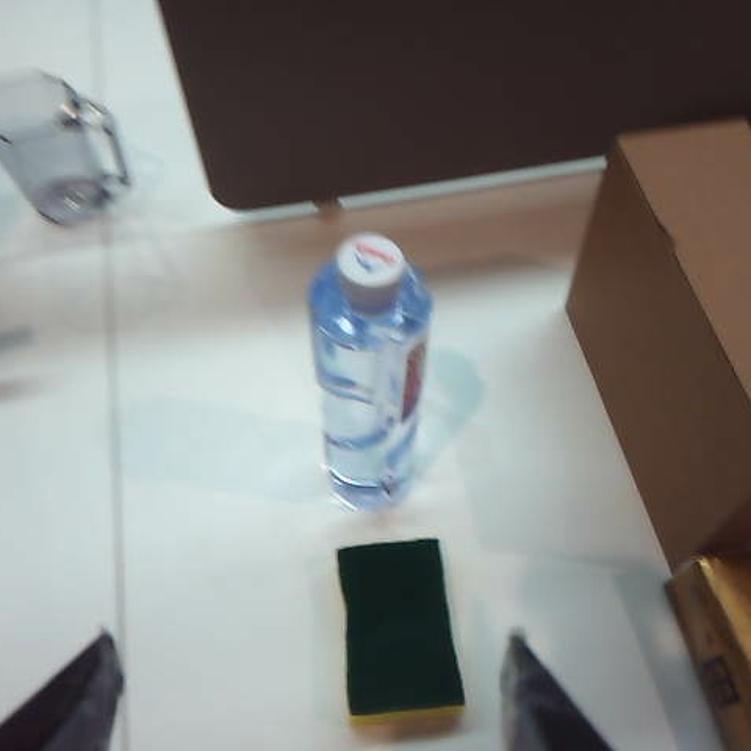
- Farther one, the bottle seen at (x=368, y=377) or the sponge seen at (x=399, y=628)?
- the sponge
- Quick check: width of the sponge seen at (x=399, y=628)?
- 6.8 cm
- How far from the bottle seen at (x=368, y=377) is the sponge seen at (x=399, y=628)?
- 17.9 cm
